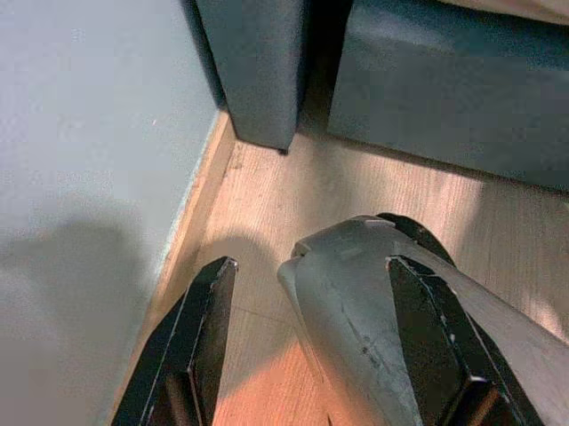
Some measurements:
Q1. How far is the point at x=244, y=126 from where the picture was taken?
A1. Approximately 53.7 cm

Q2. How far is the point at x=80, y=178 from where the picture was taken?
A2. Approximately 27.8 cm

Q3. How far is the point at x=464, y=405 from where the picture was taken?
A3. Approximately 7.1 cm

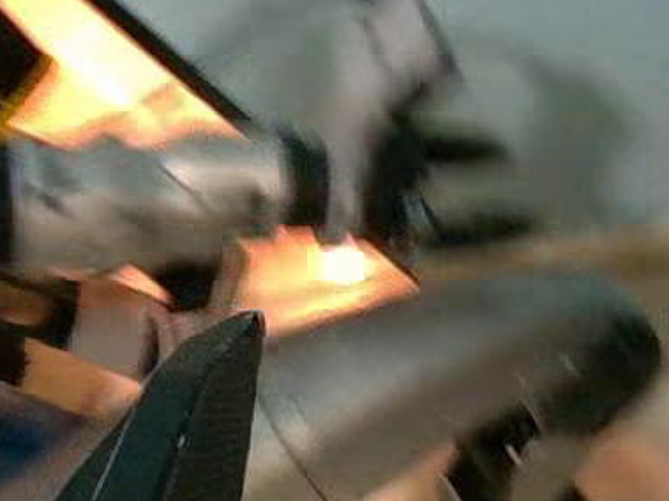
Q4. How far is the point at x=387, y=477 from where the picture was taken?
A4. Approximately 34.1 cm

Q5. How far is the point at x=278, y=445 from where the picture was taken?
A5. Approximately 31.1 cm

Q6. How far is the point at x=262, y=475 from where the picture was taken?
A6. Approximately 30.7 cm

